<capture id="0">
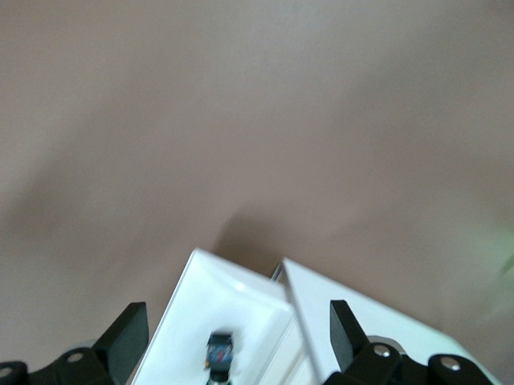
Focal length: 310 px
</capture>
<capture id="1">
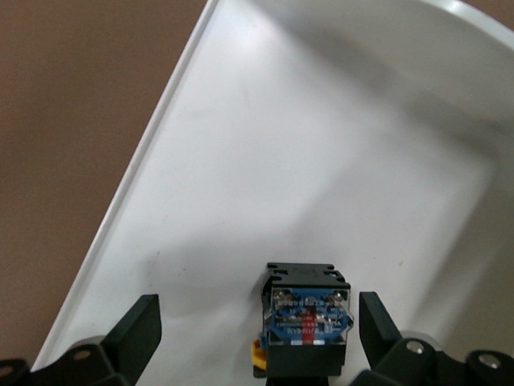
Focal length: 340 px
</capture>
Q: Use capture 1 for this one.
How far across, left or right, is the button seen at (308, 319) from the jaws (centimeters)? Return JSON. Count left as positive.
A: {"left_cm": -2.1}
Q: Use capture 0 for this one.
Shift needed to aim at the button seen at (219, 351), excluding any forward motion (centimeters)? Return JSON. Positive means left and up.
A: {"left_cm": 4.2, "up_cm": -18.9}
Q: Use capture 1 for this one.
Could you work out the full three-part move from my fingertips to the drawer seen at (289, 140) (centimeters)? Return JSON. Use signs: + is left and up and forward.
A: {"left_cm": -1.4, "up_cm": 7.7, "forward_cm": -0.1}
